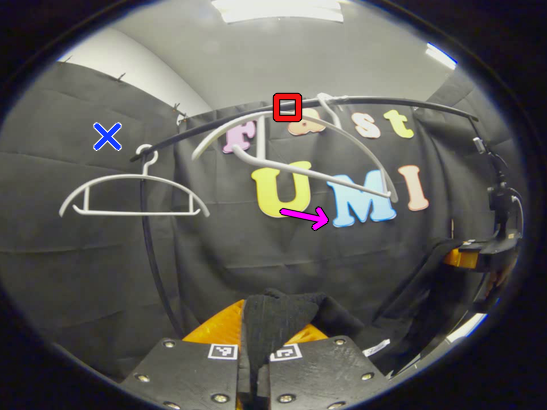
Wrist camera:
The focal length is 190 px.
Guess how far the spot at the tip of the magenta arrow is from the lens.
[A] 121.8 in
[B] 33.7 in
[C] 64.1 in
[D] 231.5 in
B
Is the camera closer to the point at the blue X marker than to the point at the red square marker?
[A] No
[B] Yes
A
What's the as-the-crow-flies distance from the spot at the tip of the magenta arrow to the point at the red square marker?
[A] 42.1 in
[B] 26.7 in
B
